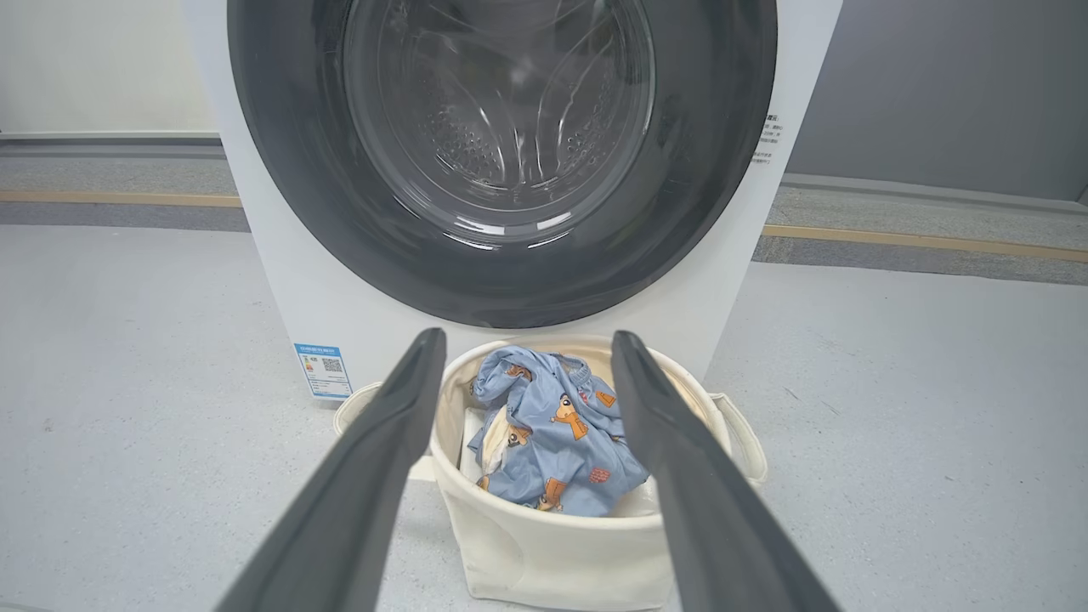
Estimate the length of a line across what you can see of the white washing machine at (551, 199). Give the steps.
True span ~ 60.7 cm
Edge pixels: (241, 199), (772, 199)
Apparent span = 772 - 241 = 531 px
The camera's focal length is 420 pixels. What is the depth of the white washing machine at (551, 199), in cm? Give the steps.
Depth = focal length * true span / apparent span = 420 * 60.7 / 531 = 48.0 cm
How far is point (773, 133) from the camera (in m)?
0.412
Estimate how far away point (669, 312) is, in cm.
54.7
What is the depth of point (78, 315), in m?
0.900
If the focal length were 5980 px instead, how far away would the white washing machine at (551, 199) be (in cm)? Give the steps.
Depth = focal length * true span / apparent span = 5980 * 60.7 / 531 = 683.6 cm
